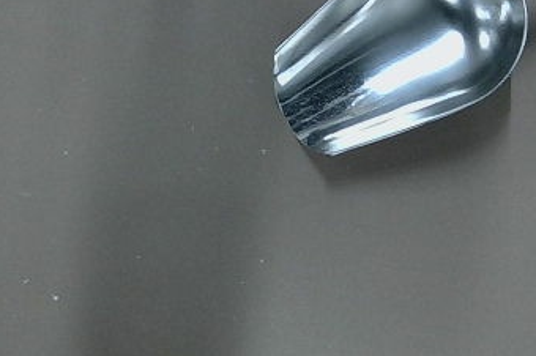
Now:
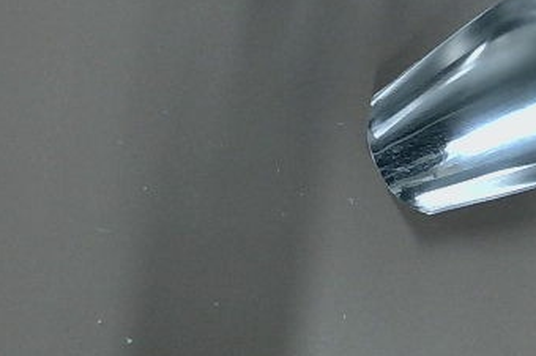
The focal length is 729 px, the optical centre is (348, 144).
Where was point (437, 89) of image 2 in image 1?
[336, 37]
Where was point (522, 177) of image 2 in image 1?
[416, 115]
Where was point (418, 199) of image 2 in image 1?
[323, 142]
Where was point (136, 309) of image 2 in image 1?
[61, 267]
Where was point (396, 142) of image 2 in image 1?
[301, 92]
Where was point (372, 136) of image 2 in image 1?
[279, 87]
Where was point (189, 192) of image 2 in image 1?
[108, 153]
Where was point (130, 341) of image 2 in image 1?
[56, 297]
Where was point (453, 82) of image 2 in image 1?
[350, 30]
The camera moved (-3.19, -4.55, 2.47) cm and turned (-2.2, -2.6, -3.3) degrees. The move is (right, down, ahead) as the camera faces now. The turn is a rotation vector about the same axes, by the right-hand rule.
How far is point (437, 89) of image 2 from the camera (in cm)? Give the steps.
Same point in image 1: (336, 37)
Lens distortion: small
With the camera's turn undone = (336, 37) rotated by (2.2, 2.6, 3.3) degrees = (376, 9)
Disparity in y = 9 − 89 = -80 px
Pixels from centre = 9 − 144 = -135 px
Depth = (focal length × move down − pixels from centre × move ahead) ÷ disparity = (729 × (-4.55) − (-135) × 2.47) ÷ (-80) = (-3316.95 − (-333.45)) ÷ (-80) = -2983.5 ÷ (-80) = 37.3 cm
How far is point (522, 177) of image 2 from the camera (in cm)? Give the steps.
Same point in image 1: (416, 115)
Lens distortion: small
With the camera's turn undone = (416, 115) rotated by (2.2, 2.6, 3.3) degrees = (452, 92)
Disparity in y = 92 − 177 = -85 px
Pixels from centre = 92 − 144 = -52 px
Depth = (focal length × move down − pixels from centre × move ahead) ÷ disparity = (729 × (-4.55) − (-52) × 2.47) ÷ (-85) = (-3316.95 − (-128.44)) ÷ (-85) = -3188.51 ÷ (-85) = 37.5 cm
